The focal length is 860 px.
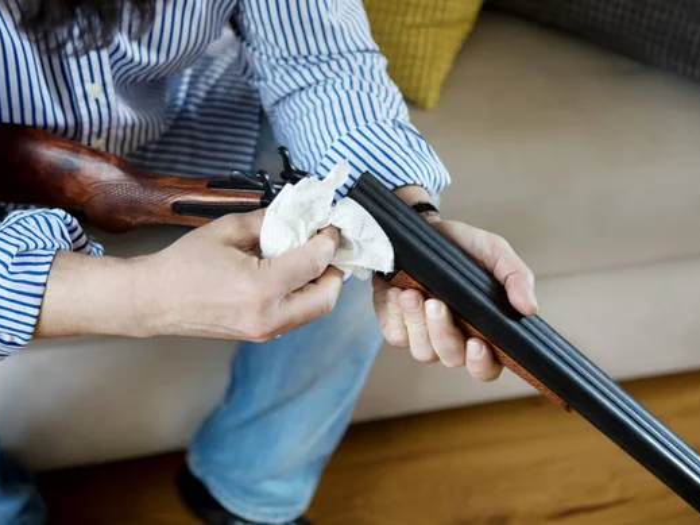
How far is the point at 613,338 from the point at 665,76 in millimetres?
390

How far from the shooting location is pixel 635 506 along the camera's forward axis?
3.94 ft

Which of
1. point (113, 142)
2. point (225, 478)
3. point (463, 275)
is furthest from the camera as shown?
point (225, 478)

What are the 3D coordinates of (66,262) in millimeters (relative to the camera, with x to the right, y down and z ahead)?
(-229, 0, 693)

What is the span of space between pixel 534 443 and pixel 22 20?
914 mm

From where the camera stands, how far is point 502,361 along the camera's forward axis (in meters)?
0.72

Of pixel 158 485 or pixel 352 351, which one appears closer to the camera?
pixel 352 351

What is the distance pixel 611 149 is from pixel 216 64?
0.52 meters

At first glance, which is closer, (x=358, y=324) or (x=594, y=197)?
(x=358, y=324)

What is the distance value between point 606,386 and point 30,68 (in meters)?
0.58

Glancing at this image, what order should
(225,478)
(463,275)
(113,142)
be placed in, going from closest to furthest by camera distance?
1. (463,275)
2. (113,142)
3. (225,478)

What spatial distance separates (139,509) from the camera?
3.70 ft

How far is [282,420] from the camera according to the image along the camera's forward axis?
0.99 meters

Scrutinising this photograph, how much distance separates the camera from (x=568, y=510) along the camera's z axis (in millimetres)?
1188

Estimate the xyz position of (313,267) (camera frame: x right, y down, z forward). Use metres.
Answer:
(-0.03, 0.00, 0.65)

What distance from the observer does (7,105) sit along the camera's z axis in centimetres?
79

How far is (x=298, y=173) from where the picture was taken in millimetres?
720

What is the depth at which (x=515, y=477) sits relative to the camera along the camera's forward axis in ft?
4.01

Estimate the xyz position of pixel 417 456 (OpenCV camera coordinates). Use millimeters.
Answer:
(97, 280, 1238)

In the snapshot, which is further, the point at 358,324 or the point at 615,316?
the point at 615,316

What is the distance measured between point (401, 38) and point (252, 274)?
0.61 meters

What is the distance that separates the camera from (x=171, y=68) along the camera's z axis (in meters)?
0.89

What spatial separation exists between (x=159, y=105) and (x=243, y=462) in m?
0.43
